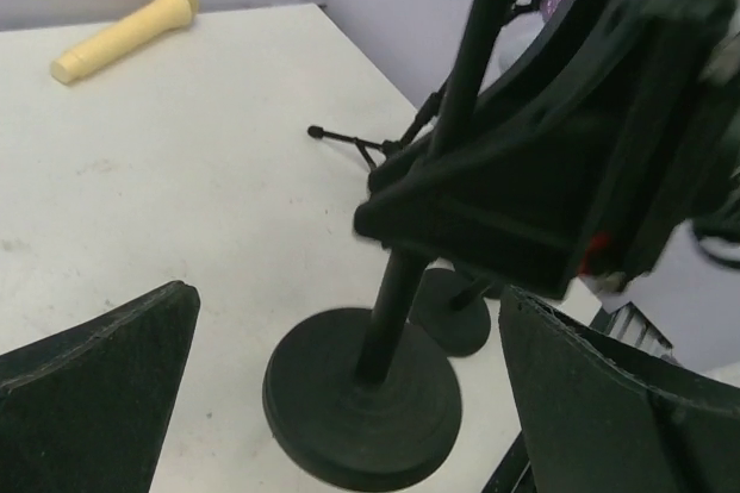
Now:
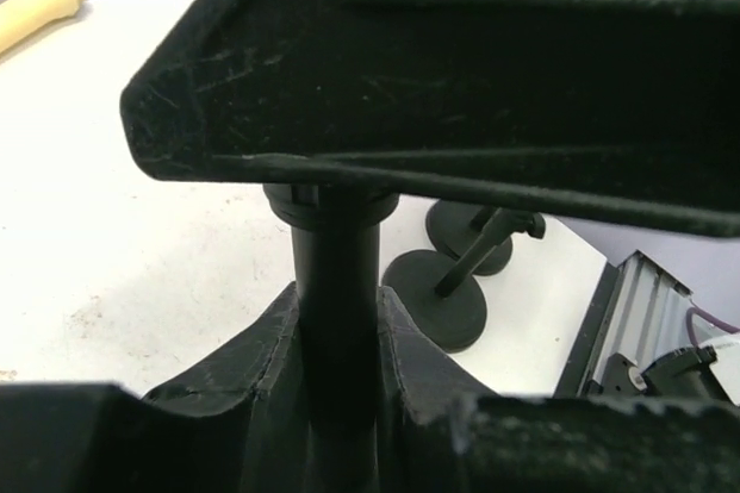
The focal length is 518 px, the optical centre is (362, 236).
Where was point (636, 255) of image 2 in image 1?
[629, 306]
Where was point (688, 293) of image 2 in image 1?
[669, 347]
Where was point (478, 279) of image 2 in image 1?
[487, 302]
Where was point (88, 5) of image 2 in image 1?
[197, 19]
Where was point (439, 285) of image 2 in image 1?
[455, 298]
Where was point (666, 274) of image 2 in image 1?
[653, 327]
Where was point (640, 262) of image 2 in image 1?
[631, 312]
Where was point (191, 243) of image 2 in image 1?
[258, 231]
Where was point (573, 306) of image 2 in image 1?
hidden
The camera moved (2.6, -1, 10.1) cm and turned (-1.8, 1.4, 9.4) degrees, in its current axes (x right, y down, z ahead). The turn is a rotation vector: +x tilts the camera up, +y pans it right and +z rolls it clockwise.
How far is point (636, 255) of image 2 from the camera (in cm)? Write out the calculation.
In image 1: (629, 306)
Lens distortion: small
With the camera's turn undone = (629, 306) rotated by (1.8, -1.4, -9.4) degrees = (619, 246)
Disparity in x = 619 - 636 = -17 px
Pixels from centre = 619 - 362 = 257 px
Depth = (focal length × move right - pixels from centre × move ahead) / disparity = (518 × 2.6 - 257 × 10.1) / (-17) = (1346.8 - 2595.7) / (-17) = -1248.9 / (-17) = 73.5 cm
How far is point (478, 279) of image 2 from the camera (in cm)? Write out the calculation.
In image 1: (487, 302)
Lens distortion: small
With the camera's turn undone = (487, 302) rotated by (1.8, -1.4, -9.4) degrees = (481, 265)
Disparity in y = 265 - 279 = -14 px
Pixels from centre = 265 - 236 = 29 px
Depth = (focal length × move down - pixels from centre × move ahead) / disparity = (518 × (-1) - 29 × 10.1) / (-14) = (-518 - 292.9) / (-14) = -810.9 / (-14) = 57.9 cm
